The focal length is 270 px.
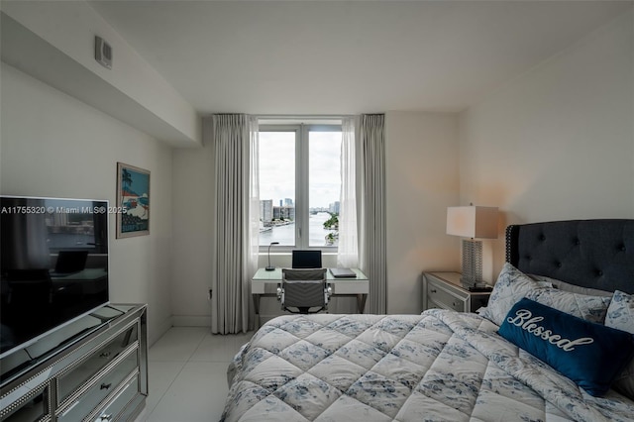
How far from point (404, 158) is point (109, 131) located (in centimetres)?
294

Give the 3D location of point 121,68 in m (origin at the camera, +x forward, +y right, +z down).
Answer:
(1.83, -1.31, -0.96)

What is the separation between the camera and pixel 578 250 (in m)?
1.76

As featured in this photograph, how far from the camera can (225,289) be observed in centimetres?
324

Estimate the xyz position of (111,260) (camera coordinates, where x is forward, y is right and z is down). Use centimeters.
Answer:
(234, -177, 42)

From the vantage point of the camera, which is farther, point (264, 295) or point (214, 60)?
point (264, 295)

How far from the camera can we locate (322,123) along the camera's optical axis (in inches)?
139

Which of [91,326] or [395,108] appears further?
[395,108]

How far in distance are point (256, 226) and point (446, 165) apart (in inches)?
95.0

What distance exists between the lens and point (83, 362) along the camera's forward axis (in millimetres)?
1425

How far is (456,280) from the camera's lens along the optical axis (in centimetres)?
276

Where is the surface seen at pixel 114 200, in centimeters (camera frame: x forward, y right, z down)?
(237, -177, -9)

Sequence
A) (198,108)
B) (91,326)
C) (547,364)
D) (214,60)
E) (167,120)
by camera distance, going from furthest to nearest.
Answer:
(198,108), (167,120), (214,60), (91,326), (547,364)

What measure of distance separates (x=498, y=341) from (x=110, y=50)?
2.84 m

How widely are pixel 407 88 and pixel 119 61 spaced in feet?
7.64

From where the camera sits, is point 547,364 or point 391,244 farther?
point 391,244

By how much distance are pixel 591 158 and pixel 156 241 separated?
3.87 m

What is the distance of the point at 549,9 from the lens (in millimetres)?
1568

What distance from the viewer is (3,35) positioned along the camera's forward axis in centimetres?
124

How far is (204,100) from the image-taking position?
288cm

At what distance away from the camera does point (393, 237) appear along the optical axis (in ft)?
10.5

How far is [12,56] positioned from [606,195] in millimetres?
3464

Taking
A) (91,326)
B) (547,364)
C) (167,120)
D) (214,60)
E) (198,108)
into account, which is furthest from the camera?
(198,108)
